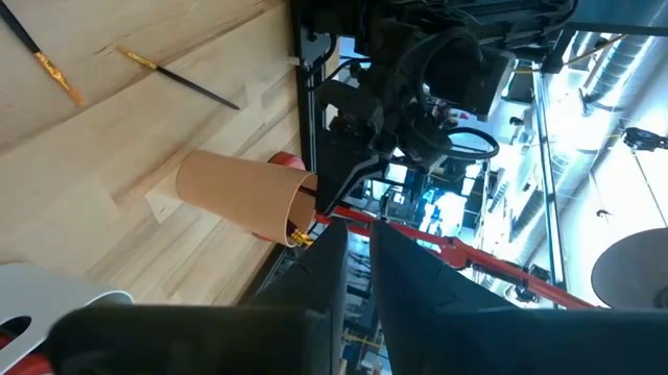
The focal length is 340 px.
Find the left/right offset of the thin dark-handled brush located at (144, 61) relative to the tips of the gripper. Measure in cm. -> 16.1 centimetres left
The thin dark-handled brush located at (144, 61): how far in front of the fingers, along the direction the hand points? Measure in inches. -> 7.5 inches
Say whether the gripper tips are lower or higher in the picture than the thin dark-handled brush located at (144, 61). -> lower
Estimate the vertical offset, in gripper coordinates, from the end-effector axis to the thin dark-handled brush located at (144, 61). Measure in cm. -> 5.7 centimetres up
